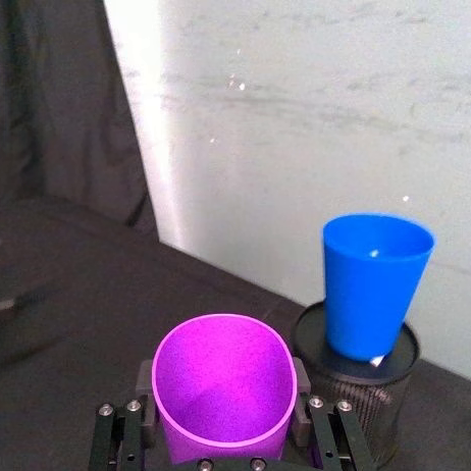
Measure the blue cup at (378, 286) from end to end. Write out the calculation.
Real span ~ 9.2 cm
Edge pixels: (378, 214), (378, 356)
Span in pixels = 356 - 214 = 142 px
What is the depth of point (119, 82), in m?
0.822
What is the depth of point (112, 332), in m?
0.447
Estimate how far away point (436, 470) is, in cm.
28.8
